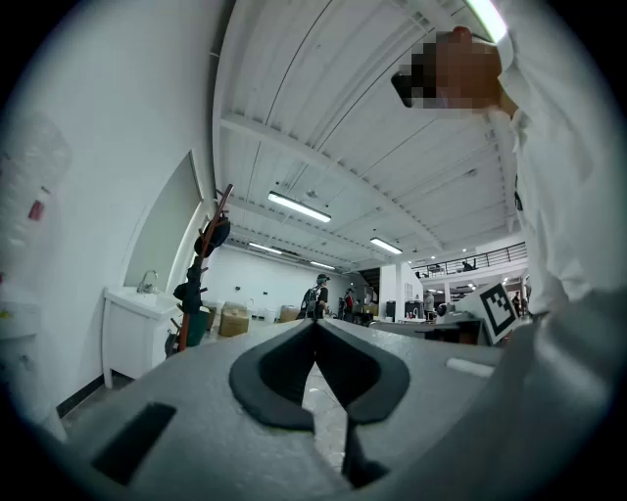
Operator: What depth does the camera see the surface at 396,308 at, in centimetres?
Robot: 441.5 centimetres
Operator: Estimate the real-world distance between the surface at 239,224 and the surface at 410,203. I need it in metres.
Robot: 4.484 metres
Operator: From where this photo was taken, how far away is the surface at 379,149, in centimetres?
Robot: 157.9 centimetres
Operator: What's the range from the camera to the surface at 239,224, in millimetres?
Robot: 4258 millimetres
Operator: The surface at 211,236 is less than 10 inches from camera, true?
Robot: Nope
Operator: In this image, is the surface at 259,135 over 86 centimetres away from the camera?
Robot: Yep
